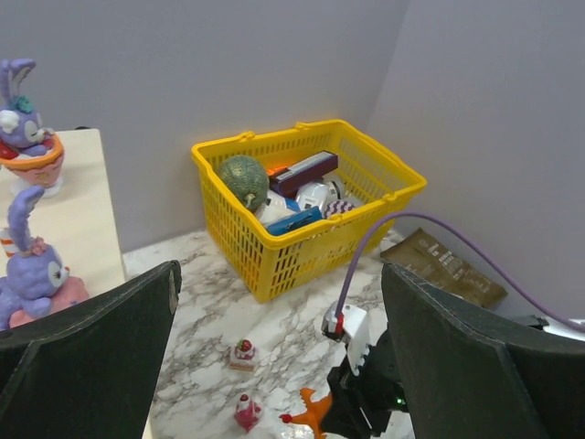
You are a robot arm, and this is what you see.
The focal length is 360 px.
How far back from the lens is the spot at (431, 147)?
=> Approx. 37.4 inches
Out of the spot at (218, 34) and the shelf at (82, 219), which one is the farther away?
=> The spot at (218, 34)
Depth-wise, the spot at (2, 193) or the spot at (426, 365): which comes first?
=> The spot at (426, 365)
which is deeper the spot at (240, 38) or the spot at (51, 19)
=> The spot at (240, 38)
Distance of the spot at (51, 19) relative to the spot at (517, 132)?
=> Approx. 34.6 inches
